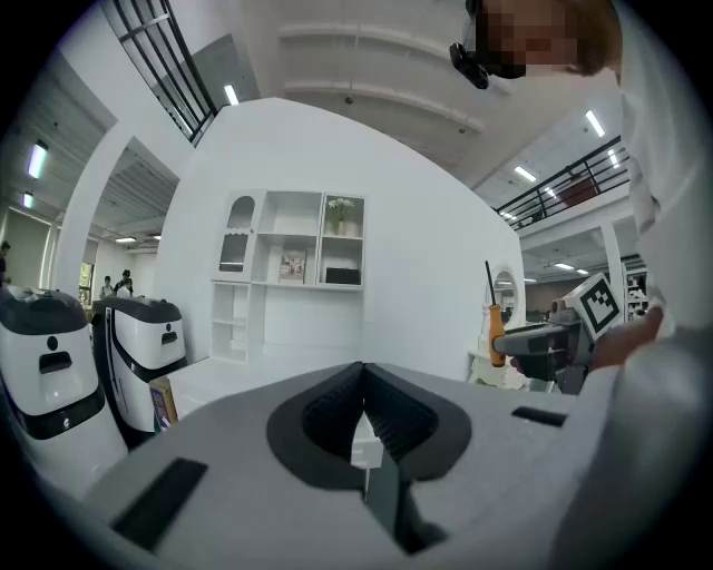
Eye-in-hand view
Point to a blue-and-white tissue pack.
no blue-and-white tissue pack in view
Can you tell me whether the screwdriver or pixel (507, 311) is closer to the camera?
the screwdriver
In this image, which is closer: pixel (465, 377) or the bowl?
not in frame
